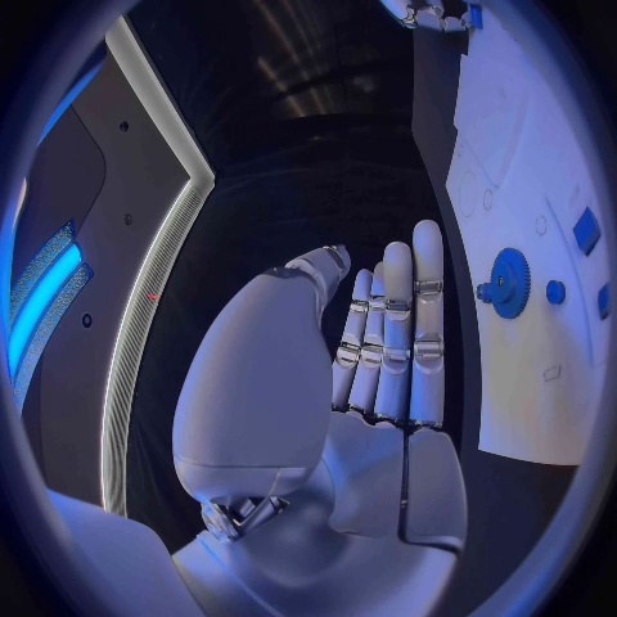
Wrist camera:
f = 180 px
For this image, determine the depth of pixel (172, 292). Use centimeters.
123.0
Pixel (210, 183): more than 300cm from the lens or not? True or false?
false
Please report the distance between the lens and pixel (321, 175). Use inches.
39.4
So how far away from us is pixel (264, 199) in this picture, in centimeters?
112.5
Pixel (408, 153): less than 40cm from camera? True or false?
false
